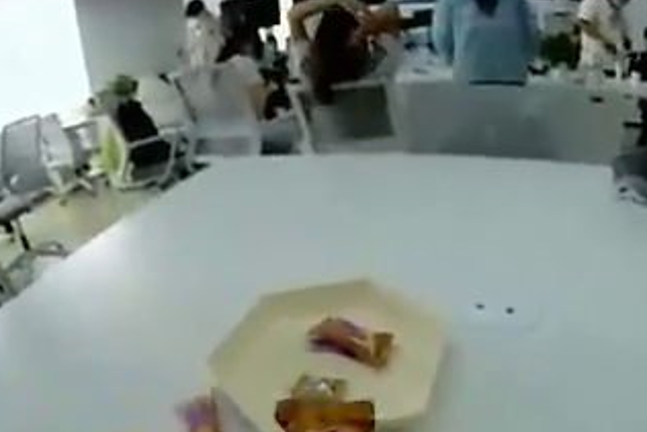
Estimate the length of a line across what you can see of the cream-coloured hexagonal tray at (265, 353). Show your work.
True size ≈ 21.1 cm
Edge pixels: (212, 372), (446, 342)
Size in the image = √((446 - 212)² + (372 - 342)²) = 236 px
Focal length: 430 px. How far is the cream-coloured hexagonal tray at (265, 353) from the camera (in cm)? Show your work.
Depth = focal length × true size / size in the image = 430 × 21.1 / 236 = 38.4 cm
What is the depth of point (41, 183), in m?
2.294
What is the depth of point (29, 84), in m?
3.905
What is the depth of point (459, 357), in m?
0.387
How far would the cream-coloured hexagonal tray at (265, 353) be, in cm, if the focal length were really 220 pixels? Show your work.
Depth = focal length × true size / size in the image = 220 × 21.1 / 236 = 19.7 cm
